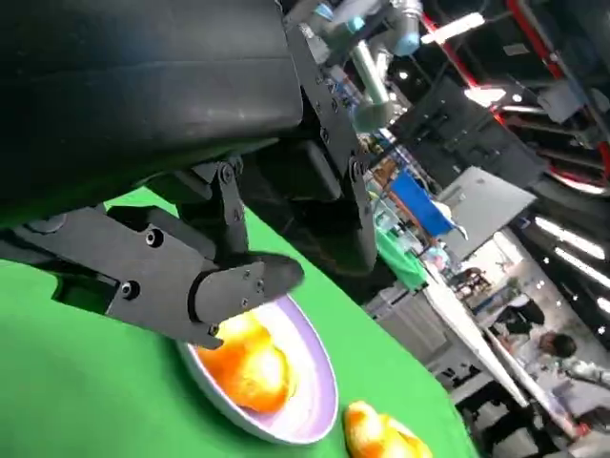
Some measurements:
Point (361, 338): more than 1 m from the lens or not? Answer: No
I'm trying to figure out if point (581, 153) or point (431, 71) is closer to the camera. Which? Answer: Point (581, 153)
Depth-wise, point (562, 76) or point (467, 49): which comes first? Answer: Point (562, 76)
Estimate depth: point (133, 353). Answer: Approx. 0.26 m
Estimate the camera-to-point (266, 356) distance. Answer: Approx. 0.29 m
